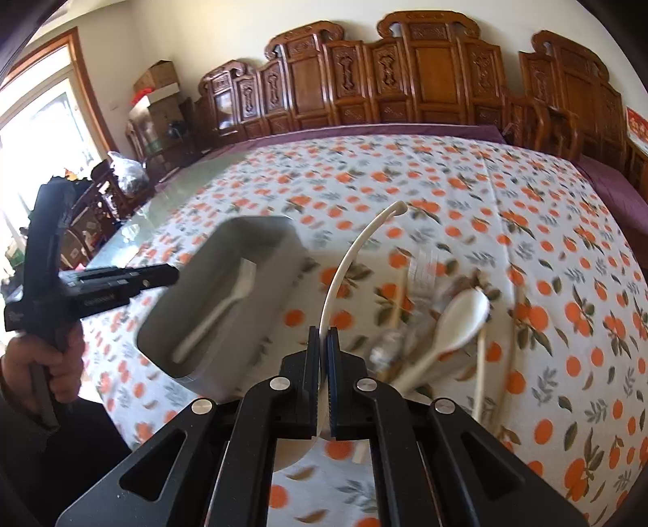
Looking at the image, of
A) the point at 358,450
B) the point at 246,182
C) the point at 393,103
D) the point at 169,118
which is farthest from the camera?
the point at 169,118

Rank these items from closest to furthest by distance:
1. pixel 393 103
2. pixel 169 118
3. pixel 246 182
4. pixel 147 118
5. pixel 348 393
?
1. pixel 348 393
2. pixel 246 182
3. pixel 393 103
4. pixel 147 118
5. pixel 169 118

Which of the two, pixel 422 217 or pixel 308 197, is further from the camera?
pixel 308 197

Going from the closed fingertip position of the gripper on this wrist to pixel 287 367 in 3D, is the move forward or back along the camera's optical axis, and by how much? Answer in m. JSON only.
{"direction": "back", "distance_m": 0.037}

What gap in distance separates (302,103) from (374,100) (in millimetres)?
431

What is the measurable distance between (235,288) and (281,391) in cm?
23.8

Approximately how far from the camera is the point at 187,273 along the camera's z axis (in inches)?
10.64

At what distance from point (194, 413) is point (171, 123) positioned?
206.8 cm

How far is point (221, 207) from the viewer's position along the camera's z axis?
1.590 feet

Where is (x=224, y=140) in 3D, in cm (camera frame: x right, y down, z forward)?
(-74.2, -101.0, 159.8)

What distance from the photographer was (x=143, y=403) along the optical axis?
202 millimetres

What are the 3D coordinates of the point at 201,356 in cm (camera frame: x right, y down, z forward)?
(-13.1, 8.9, 23.6)

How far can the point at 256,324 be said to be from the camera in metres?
0.221

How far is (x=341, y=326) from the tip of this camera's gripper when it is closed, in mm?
100

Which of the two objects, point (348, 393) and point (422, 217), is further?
point (422, 217)

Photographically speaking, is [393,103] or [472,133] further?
[393,103]

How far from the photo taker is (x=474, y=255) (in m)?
0.244

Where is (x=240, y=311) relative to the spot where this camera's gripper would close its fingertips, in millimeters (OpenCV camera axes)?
(-69, -5, 68)

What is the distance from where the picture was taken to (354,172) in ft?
1.470

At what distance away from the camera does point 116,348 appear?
27.2 centimetres

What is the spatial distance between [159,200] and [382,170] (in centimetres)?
74.7

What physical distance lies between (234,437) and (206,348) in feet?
0.712

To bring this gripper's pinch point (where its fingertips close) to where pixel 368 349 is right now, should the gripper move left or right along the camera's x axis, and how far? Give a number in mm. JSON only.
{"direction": "right", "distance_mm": 38}

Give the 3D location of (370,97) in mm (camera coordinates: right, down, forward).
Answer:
(246, -903, 1029)

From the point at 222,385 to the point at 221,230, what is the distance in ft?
0.676

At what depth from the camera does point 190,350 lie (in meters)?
0.241

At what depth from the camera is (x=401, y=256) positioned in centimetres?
27.1
